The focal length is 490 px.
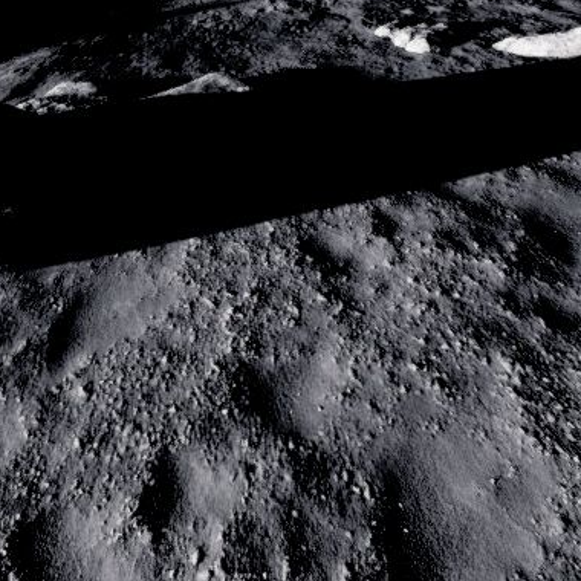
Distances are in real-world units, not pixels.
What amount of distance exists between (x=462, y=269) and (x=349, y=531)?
10.4 feet

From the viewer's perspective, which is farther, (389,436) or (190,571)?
(389,436)

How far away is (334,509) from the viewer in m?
4.01

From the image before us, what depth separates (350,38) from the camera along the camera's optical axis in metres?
12.9

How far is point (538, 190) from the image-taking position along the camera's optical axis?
6.67 meters

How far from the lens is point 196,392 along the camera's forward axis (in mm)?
4908

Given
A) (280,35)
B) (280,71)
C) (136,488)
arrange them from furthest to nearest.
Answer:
(280,35) > (280,71) > (136,488)

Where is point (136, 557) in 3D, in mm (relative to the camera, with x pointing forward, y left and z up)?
(3925, 1161, -1985)

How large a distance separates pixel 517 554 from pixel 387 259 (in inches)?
128

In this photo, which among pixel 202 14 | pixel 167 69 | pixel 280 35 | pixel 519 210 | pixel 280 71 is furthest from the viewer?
pixel 202 14

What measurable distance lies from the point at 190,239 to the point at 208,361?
7.11ft

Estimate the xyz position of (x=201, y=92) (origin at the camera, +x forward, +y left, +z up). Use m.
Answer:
(9.70, 1.84, 4.12)

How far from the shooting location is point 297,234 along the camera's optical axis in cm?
653

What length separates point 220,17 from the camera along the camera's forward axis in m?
16.6

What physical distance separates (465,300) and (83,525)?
4.18 meters

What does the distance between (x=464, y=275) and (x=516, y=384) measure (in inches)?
58.0

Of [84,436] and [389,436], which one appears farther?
[84,436]

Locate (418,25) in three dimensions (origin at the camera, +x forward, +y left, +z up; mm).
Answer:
(12360, -3404, 7093)

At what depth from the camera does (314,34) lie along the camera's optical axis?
45.2 feet

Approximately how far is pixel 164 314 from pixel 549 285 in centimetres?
433

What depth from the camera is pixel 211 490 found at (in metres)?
4.22

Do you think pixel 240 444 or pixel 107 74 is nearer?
pixel 240 444

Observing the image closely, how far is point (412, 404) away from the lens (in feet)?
15.0
